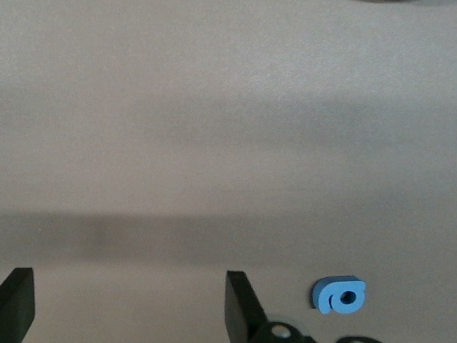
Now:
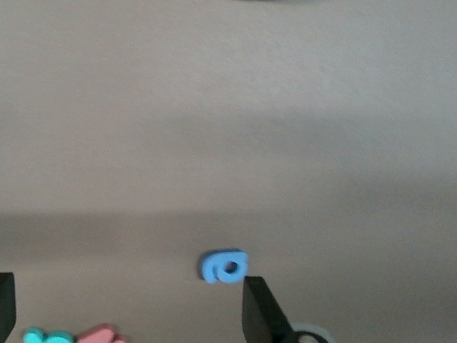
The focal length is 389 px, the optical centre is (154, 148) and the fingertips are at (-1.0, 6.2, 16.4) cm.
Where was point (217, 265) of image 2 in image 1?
[332, 294]
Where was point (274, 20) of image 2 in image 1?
[409, 24]
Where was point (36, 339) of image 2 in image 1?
out of view
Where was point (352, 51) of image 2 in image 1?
out of view
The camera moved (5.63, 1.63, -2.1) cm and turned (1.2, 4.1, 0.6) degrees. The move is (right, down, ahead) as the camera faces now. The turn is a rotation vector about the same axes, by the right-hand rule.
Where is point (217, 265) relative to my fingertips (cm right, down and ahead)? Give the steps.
Match in image 1: (332, 294)
Lens distortion: small
Corrected for the turn = (332, 294) rotated by (-1.2, -4.1, -0.6) degrees = (302, 297)
Shift in x = 302 - 217 = 85 px
Pixels from centre = 302 - 154 = 148 px
Depth = (focal length * move right - pixels from centre * move ahead) / shift = (389 * 5.63 - 148 * (-2.1)) / 85 = (2190.07 - (-310.8)) / 85 = 2500.87 / 85 = 29.4 cm
Right of the camera = (x - centre x) * depth / focal length = (217 - 154) * 29.4 / 389 = 4.8 cm
Down from the camera = (y - centre y) * depth / focal length = (265 - 148) * 29.4 / 389 = 8.8 cm
Offset = (right, down, depth) - fingertips = (4.8, 8.8, 29.4) - (-1.0, 6.2, 16.4) = (5.8, 2.6, 13.0) cm
Between the fingers? no
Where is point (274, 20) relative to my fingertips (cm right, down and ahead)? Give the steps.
Match in image 1: (409, 24)
Lens distortion: small
Corrected for the turn = (409, 24) rotated by (-1.2, -4.1, -0.6) degrees = (368, 36)
Shift in x = 368 - 274 = 94 px
Pixels from centre = 368 - 154 = 214 px
Depth = (focal length * move right - pixels from centre * move ahead) / shift = (389 * 5.63 - 214 * (-2.1)) / 94 = (2190.07 - (-449.4)) / 94 = 2639.47 / 94 = 28.1 cm
Right of the camera = (x - centre x) * depth / focal length = (274 - 154) * 28.1 / 389 = 8.7 cm
Down from the camera = (y - centre y) * depth / focal length = (20 - 148) * 28.1 / 389 = -9.2 cm
Offset = (right, down, depth) - fingertips = (8.7, -9.2, 28.1) - (-1.0, 6.2, 16.4) = (9.7, -15.4, 11.7) cm
Between the fingers? no
